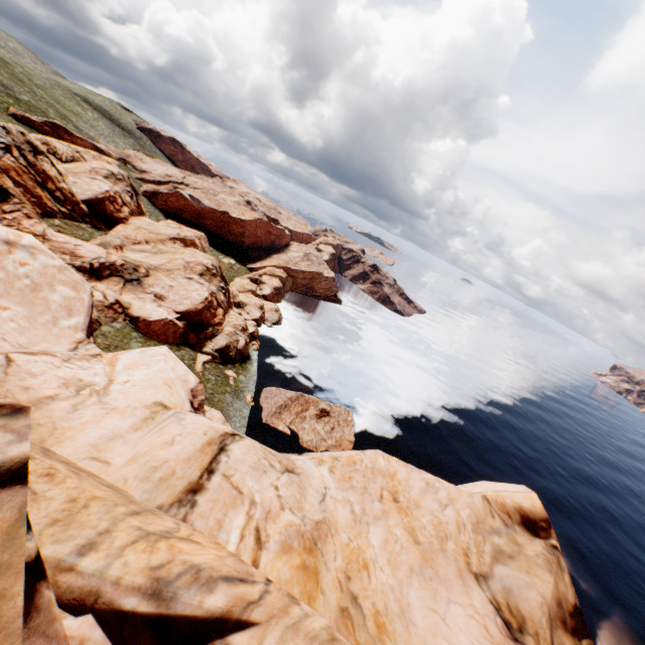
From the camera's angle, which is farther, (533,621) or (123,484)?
(533,621)

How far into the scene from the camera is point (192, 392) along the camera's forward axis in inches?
576

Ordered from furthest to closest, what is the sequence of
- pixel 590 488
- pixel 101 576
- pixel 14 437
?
1. pixel 590 488
2. pixel 101 576
3. pixel 14 437

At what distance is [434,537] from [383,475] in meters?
2.56

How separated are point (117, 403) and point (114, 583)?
7.12 metres

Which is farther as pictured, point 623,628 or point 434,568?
point 623,628

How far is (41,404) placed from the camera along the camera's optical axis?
8.96 meters

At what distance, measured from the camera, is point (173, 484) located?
284 inches

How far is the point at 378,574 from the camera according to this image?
8352 millimetres

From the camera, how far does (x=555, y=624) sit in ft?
34.6

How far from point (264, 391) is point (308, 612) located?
39570 mm

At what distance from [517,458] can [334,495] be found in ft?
209

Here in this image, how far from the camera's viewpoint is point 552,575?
11.9m

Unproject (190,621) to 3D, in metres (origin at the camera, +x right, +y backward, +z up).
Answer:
(-1.88, -4.61, -4.27)

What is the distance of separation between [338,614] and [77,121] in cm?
10134

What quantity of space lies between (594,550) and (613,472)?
128ft

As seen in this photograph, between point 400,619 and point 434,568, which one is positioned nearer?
point 400,619

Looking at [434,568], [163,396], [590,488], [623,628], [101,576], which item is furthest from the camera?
[590,488]

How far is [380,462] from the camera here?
13164mm

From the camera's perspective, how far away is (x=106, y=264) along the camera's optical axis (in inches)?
1518

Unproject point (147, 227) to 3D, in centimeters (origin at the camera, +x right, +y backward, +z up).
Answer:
(-2943, -5428, 1603)

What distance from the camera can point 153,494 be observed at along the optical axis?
22.3 feet

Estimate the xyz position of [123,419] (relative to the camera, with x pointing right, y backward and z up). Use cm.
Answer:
(-610, -989, -298)
